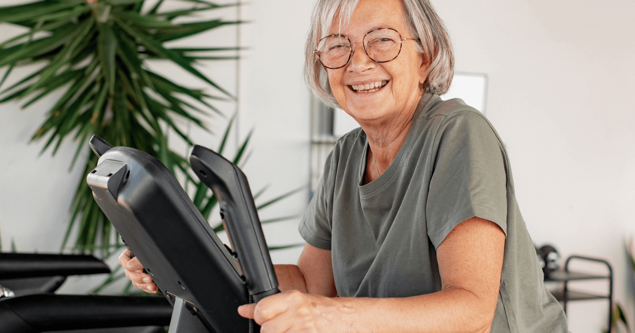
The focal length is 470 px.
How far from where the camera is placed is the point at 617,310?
3.49m

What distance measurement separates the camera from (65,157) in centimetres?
246

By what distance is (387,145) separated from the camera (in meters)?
1.14

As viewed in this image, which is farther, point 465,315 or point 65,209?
point 65,209

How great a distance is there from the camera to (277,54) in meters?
2.93

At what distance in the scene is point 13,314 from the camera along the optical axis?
3.53ft

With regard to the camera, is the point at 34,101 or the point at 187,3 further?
the point at 187,3

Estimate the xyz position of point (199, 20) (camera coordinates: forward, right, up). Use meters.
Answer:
(2.67, -0.67, 0.83)

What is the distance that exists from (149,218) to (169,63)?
2.25m

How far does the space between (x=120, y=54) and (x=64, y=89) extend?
1.57 feet

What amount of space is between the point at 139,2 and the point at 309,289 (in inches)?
70.2

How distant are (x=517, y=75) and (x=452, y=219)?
2.97 meters

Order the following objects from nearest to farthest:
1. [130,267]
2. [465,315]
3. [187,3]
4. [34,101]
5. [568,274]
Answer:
[465,315], [130,267], [34,101], [187,3], [568,274]

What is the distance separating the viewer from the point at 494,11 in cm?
333

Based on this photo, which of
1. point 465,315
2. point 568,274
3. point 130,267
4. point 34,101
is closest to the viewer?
point 465,315

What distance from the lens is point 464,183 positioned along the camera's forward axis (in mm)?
785

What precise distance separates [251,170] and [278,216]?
0.35 m

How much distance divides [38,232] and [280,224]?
1.34 metres

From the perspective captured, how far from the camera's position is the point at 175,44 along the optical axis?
104 inches

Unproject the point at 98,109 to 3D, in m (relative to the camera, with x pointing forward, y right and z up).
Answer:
(2.13, -1.00, 0.26)

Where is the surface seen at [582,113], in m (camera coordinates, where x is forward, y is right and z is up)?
(3.50, 1.99, 0.40)

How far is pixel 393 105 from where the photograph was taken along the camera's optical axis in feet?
3.53

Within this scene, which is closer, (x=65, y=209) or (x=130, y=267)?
(x=130, y=267)
